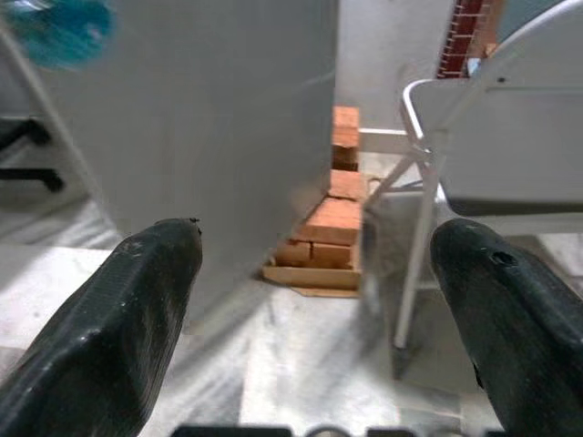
Input: Camera-to-point at (124, 421) range, in mm? A rough figure will do.
Output: about 64 mm
Input: Please tell me the depth of the point at (246, 381) as seen from the camera. Use mm. A rough figure will do.
Output: about 772 mm
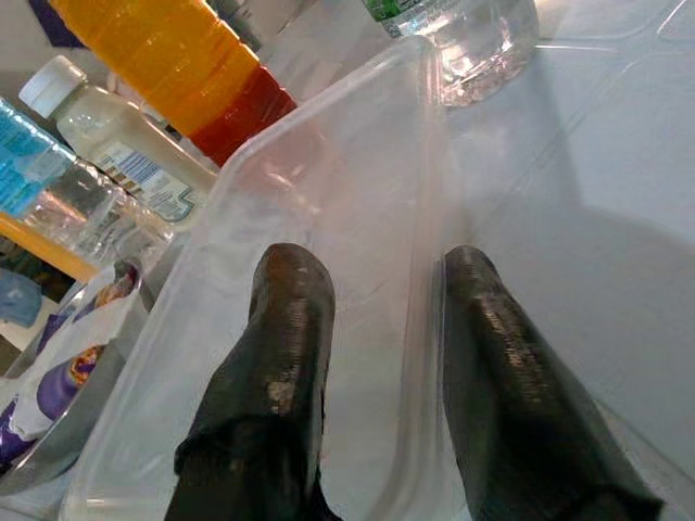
Input: Camera-to-point at (569, 275) range, in mm? A rough figure will do.
Output: about 100 mm
Input: Please tell me the depth of the point at (450, 270) as seen from the camera. Use mm. A rough figure will do.
Output: about 100 mm
